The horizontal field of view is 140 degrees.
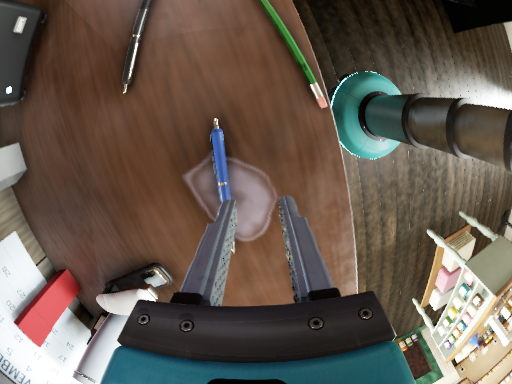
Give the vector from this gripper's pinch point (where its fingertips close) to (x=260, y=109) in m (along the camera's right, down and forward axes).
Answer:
(0.002, -0.085, 0.008)

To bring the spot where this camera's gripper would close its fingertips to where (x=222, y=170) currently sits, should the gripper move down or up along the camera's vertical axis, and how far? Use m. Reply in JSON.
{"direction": "up", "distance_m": 0.032}

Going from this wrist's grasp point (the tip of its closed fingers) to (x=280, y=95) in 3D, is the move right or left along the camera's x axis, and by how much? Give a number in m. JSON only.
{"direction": "right", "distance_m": 0.020}

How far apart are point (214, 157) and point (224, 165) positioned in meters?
0.012

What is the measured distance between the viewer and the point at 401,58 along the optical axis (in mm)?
886

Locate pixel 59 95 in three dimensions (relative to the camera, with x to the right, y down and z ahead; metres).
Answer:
(-0.246, -0.121, 0.160)

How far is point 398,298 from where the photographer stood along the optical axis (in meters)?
1.618

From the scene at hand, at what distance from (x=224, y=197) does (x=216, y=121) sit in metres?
0.070

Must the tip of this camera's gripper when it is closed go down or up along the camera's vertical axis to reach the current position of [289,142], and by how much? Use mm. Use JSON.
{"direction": "up", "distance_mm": 57}

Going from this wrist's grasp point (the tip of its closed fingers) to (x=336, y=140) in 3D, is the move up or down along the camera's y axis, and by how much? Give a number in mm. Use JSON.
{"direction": "up", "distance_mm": 61}

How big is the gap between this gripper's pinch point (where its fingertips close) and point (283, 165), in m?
0.051

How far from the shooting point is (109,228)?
22.4cm

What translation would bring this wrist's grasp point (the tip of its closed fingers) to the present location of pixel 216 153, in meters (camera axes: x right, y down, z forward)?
(-0.036, -0.046, 0.013)

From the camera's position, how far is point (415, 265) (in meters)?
1.455

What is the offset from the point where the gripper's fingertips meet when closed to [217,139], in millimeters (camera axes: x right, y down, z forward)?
(-35, -58, 8)

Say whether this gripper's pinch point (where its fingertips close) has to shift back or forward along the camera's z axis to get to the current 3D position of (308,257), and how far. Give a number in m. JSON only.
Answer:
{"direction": "back", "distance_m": 0.077}

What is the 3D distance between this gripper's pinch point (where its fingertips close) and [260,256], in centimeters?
8.9

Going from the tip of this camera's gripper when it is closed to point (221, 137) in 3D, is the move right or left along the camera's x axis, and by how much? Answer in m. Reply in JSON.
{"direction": "left", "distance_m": 0.032}

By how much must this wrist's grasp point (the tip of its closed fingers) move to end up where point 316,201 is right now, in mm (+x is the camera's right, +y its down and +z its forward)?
(60, -3, 39)
